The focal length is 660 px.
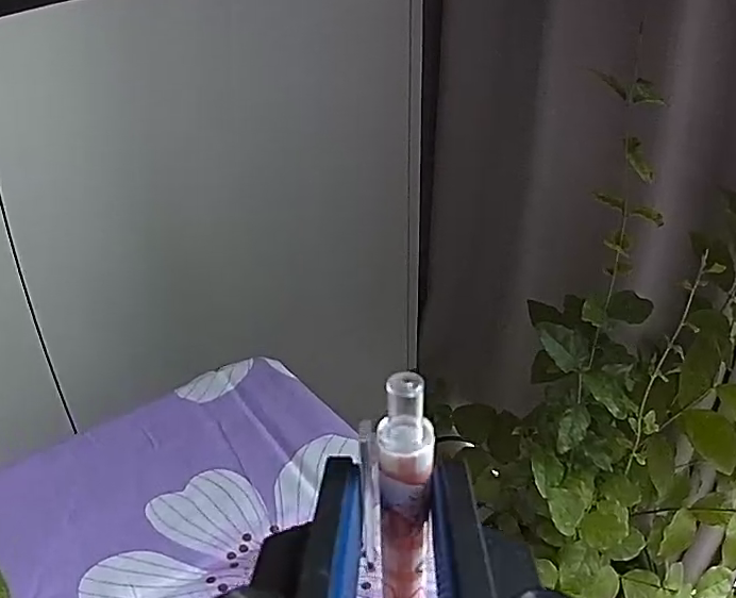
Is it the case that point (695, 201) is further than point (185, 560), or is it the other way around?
point (695, 201)

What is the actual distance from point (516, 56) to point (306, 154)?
28.9cm

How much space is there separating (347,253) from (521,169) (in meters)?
0.260

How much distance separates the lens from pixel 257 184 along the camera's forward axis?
748 millimetres

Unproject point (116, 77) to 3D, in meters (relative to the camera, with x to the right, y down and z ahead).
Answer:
(-0.249, -0.218, 0.584)

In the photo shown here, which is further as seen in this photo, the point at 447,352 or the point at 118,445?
the point at 447,352

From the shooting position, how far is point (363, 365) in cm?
100.3

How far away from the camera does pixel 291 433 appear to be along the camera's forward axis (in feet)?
1.598

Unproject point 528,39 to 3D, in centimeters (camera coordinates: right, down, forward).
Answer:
(19.3, -32.0, 74.4)

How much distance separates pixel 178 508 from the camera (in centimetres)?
42.6

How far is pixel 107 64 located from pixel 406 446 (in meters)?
0.589

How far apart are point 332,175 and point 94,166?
309 millimetres

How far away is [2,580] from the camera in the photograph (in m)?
0.346

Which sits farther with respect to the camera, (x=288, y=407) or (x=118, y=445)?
(x=288, y=407)

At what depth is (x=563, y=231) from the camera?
809mm

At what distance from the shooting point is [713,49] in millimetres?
570

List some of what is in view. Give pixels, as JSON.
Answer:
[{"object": "pink pen", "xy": [404, 557]}]

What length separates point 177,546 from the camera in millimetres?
395
